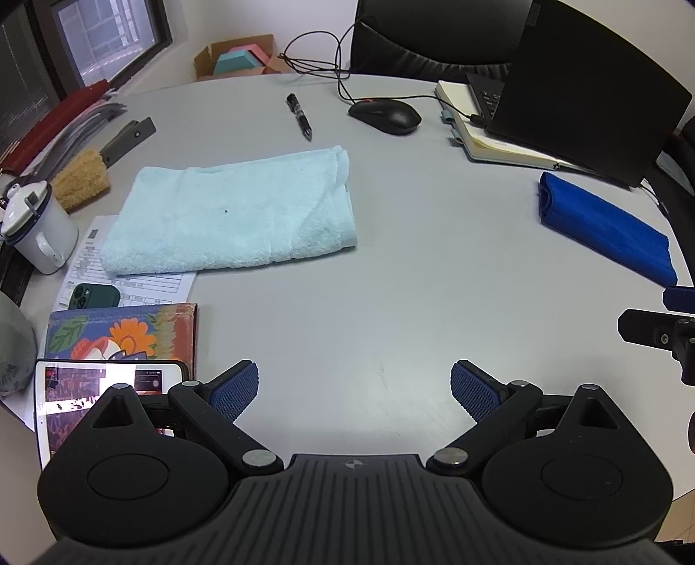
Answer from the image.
Query: Estimate depth: the point at [99, 428].
Result: 64 mm
Query: The light blue towel seen at [235, 213] — depth?
Result: 318 mm
Query: What is the depth value of the point at [499, 403]?
Result: 97 mm
Query: Using depth, how far is the point at [345, 367] from the light blue towel seen at [235, 213]?
Result: 192 mm
Query: From the camera, how far is the floral book seen at [126, 330]?
Result: 252 mm
Query: Of the two, the point at [345, 367] and the dark blue towel seen at [604, 226], which one is farther back?
Result: The dark blue towel seen at [604, 226]
Query: how far apart the floral book seen at [126, 330] and the point at [430, 112]
Result: 502 mm
Query: From where the camera sits, does the point at [430, 112] lie nearer than the point at [102, 300]? Reply YES or NO.
Result: NO
